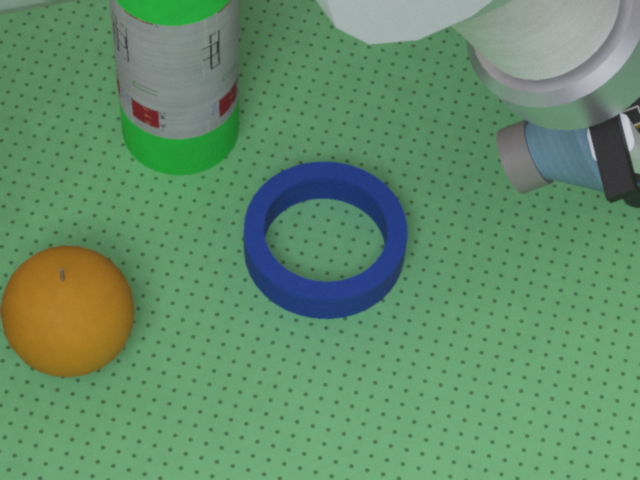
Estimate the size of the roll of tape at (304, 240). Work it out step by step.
Real span: about 9.9 cm
Edge pixels: (244, 240), (406, 240)
Span in the image = 406 - 244 = 162 px
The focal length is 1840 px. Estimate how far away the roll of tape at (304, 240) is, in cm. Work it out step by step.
Depth = focal length * real span / span in the image = 1840 * 9.9 / 162 = 112.4 cm
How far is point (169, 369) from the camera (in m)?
1.098
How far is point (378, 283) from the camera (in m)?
1.107
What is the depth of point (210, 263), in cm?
113.9
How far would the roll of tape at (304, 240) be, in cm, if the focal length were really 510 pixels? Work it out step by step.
Depth = focal length * real span / span in the image = 510 * 9.9 / 162 = 31.2 cm
